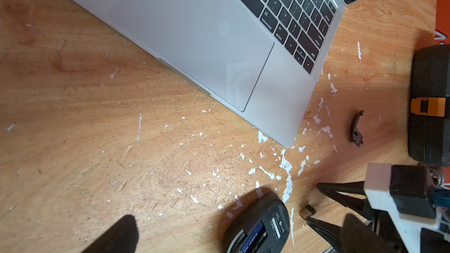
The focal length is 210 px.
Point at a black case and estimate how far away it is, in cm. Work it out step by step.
Location: (440, 62)
Edges: (434, 165), (441, 45)
Apparent size = √((441 - 434)² + (165 - 45)²) = 120 px
Physical size ≈ 23.9 cm
Distance = focal length · physical size / apparent size = 210 · 23.9 / 120 = 41.8 cm
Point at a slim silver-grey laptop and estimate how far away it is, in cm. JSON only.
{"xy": [229, 0], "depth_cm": 20.0}
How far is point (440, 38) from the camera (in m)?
0.594
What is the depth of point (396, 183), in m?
0.179
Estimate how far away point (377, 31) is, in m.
0.378
